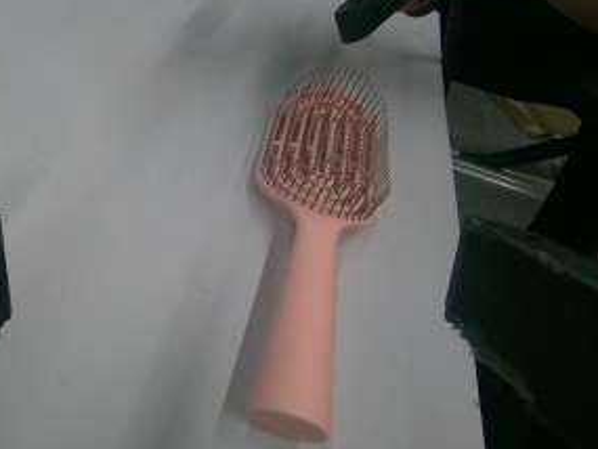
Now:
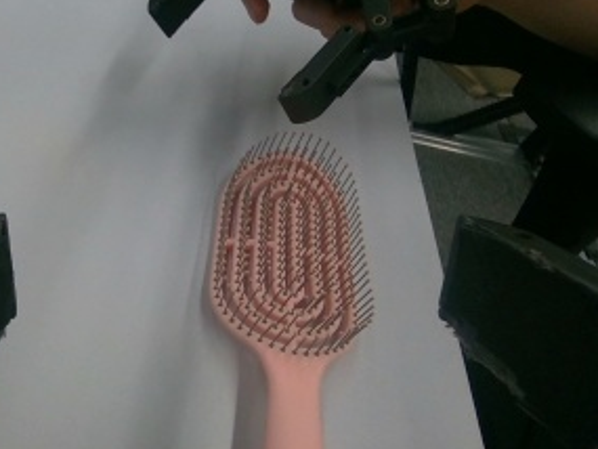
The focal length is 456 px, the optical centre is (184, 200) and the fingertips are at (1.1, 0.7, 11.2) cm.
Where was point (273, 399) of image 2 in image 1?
[298, 242]
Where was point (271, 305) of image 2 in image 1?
[306, 184]
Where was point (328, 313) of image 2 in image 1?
[352, 196]
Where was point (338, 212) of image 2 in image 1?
[370, 137]
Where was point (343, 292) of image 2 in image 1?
[366, 185]
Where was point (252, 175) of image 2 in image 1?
[299, 100]
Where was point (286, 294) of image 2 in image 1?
[319, 179]
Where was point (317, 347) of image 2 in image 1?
[340, 214]
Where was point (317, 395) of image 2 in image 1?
[334, 247]
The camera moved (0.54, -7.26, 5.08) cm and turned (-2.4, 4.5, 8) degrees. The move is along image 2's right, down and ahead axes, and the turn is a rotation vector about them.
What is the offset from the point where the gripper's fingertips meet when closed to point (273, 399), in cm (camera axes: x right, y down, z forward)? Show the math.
Match in image 1: (298, 242)
Lens distortion: small
With the camera's turn undone = (298, 242) rotated by (2.4, -4.5, -8) degrees = (264, 209)
Disparity in y = 209 - 399 = -190 px
Pixels from centre = 209 - 200 = 9 px
Depth = (focal length * move down - pixels from centre * move ahead) / disparity = (456 * (-7.26) - 9 * 5.08) / (-190) = (-3310.56 - 45.72) / (-190) = -3356.28 / (-190) = 17.7 cm
Right of the camera = (x - centre x) * depth / focal length = (273 - 184) * 17.7 / 456 = 3.5 cm
Down from the camera = (y - centre y) * depth / focal length = (399 - 200) * 17.7 / 456 = 7.7 cm
From the fingertips = (right, down, depth) - fingertips = (3.5, 7.7, 17.7) - (1.1, 0.7, 11.2) = (2.4, 7.0, 6.5) cm
Between the fingers? no
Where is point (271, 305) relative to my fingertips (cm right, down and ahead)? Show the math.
Match in image 1: (306, 184)
Lens distortion: small
With the camera's turn undone = (306, 184) rotated by (2.4, -4.5, -8) degrees = (264, 151)
Disparity in y = 151 - 305 = -154 px
Pixels from centre = 151 - 200 = -49 px
Depth = (focal length * move down - pixels from centre * move ahead) / disparity = (456 * (-7.26) - (-49) * 5.08) / (-154) = (-3310.56 - (-248.92)) / (-154) = -3061.64 / (-154) = 19.9 cm
Right of the camera = (x - centre x) * depth / focal length = (271 - 184) * 19.9 / 456 = 3.8 cm
Down from the camera = (y - centre y) * depth / focal length = (305 - 200) * 19.9 / 456 = 4.6 cm
From the fingertips = (right, down, depth) - fingertips = (3.8, 4.6, 19.9) - (1.1, 0.7, 11.2) = (2.7, 3.9, 8.7) cm
Between the fingers? no
